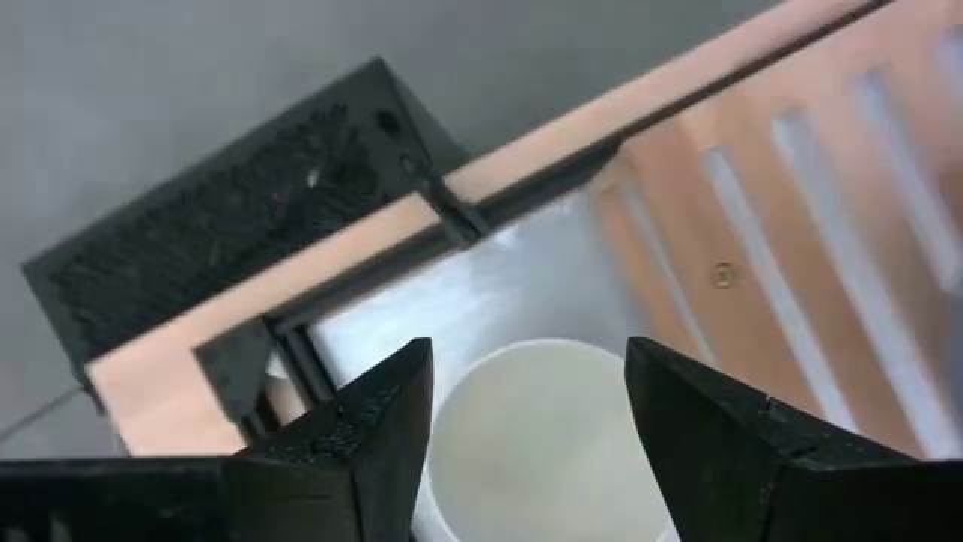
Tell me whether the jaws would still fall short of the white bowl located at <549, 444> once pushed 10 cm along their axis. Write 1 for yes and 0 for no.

1

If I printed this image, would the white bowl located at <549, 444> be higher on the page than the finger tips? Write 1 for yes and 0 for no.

0

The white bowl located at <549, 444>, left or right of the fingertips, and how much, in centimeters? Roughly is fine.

4 to the right

